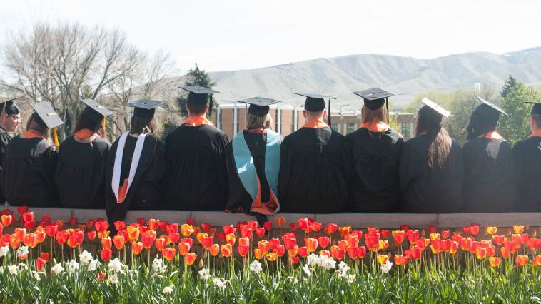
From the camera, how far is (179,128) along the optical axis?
8.68 meters

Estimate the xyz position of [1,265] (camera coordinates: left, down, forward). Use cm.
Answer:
(257, 108, 715)

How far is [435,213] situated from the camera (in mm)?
7830

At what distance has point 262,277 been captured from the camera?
6.26 m

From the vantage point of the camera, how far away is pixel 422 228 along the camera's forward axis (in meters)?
7.65

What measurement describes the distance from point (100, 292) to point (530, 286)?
3669mm

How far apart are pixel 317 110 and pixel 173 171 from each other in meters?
1.85

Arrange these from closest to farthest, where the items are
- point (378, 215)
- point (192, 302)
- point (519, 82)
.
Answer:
point (192, 302), point (378, 215), point (519, 82)

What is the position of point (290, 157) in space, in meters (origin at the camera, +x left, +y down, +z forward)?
(-0.23, 0.06, 8.17)

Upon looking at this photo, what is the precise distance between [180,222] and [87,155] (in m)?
1.61

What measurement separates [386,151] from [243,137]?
161 cm

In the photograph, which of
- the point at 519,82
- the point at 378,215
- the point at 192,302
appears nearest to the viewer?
the point at 192,302

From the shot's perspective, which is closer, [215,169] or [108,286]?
[108,286]

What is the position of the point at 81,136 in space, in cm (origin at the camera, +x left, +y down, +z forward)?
(227, -18, 890)

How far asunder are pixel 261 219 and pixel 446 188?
202 cm

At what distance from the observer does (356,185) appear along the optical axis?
8165 millimetres

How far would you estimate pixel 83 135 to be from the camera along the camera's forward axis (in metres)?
8.92

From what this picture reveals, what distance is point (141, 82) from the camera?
54658 mm

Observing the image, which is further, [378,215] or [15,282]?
[378,215]

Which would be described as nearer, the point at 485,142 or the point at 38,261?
the point at 38,261

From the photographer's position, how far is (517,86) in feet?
245

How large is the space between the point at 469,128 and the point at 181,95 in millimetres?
49305

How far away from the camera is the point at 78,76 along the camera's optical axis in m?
50.8
